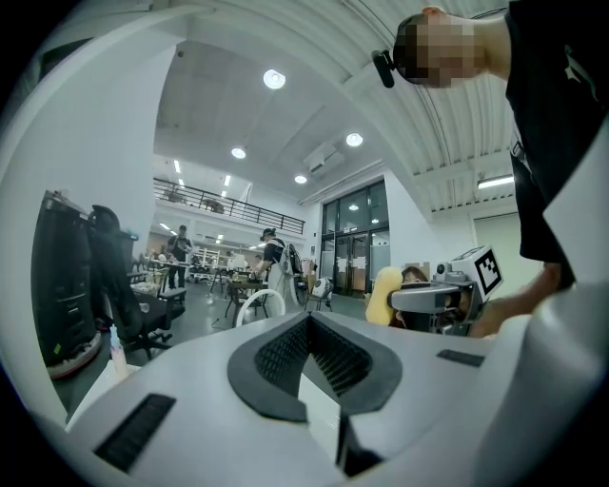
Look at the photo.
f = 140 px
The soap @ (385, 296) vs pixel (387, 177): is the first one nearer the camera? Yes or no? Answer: yes
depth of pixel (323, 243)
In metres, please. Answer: ~6.97 metres
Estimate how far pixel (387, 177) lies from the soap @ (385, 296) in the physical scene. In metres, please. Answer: ~5.57 metres
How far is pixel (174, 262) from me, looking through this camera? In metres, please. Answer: ~1.94 metres
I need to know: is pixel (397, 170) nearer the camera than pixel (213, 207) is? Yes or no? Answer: yes
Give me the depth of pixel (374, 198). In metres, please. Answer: ~5.21 metres
